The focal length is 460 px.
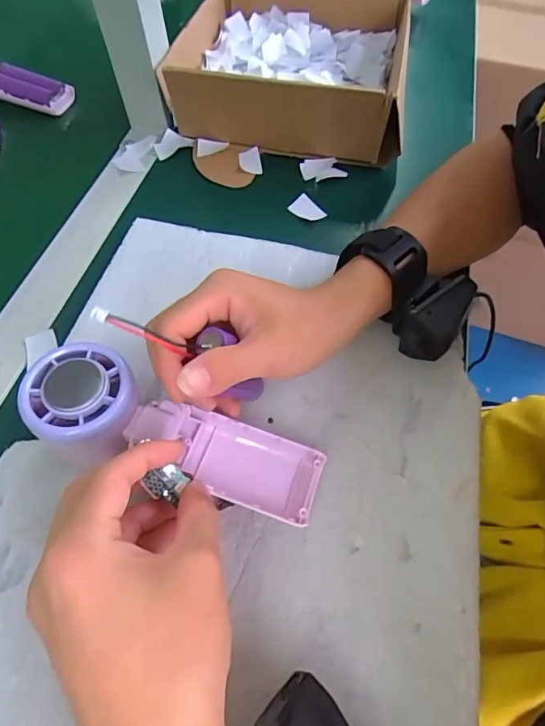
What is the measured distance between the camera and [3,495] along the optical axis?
0.28m

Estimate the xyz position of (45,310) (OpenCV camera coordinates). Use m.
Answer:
(-0.166, -0.041, 0.346)

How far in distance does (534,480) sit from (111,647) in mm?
338

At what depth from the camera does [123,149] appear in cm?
42.7

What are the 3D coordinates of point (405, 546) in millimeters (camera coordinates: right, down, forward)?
(74, 100, 259)

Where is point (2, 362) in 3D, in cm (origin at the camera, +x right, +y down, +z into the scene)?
(-18.5, -0.2, 32.8)

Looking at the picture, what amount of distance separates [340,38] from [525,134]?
0.30 meters

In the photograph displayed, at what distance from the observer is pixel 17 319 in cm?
34.4

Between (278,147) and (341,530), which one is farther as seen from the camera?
(278,147)

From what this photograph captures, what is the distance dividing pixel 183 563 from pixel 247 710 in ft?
0.28

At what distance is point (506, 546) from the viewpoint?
1.248ft

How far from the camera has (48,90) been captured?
45.4cm

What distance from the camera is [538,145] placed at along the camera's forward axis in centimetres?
27.6

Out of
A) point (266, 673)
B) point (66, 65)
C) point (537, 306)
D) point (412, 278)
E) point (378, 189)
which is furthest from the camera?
point (537, 306)

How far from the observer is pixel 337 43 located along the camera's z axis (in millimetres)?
481

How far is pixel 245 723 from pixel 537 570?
0.831 feet

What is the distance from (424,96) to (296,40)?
0.16 meters

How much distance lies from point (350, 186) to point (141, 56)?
0.21 metres

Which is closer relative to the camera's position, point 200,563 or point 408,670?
point 200,563

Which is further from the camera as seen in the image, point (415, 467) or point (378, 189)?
point (378, 189)

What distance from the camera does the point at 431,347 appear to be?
0.915 feet

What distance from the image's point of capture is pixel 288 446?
0.909 feet

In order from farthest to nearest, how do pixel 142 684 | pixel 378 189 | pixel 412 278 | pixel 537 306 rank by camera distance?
pixel 537 306 > pixel 378 189 > pixel 412 278 > pixel 142 684
